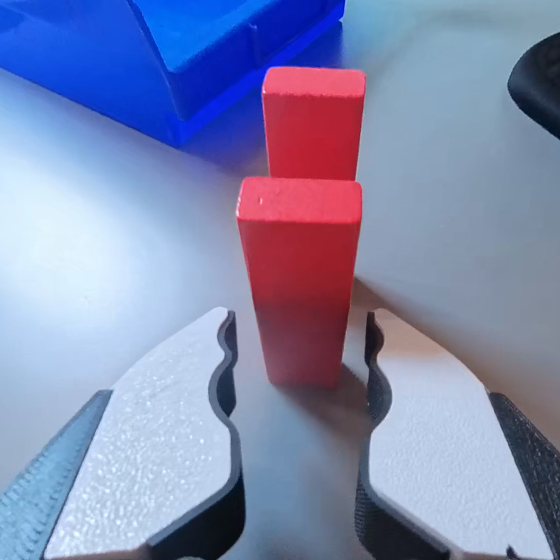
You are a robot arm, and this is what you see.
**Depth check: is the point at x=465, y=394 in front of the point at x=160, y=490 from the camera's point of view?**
No

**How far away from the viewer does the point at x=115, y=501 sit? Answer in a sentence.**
The point at x=115, y=501 lies at roughly 0.066 m from the camera.

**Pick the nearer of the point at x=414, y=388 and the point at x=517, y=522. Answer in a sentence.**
The point at x=414, y=388 and the point at x=517, y=522 differ in depth, and the closer of them is the point at x=517, y=522.

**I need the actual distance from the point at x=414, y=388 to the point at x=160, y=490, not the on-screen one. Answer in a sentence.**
The vector from the point at x=414, y=388 to the point at x=160, y=490 has a length of 0.056 m.

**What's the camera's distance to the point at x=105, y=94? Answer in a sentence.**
Seen from the camera, the point at x=105, y=94 lies at a depth of 0.273 m.

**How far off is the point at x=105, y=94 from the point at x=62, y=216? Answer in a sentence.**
A string stretched from the point at x=62, y=216 to the point at x=105, y=94 would measure 0.081 m.

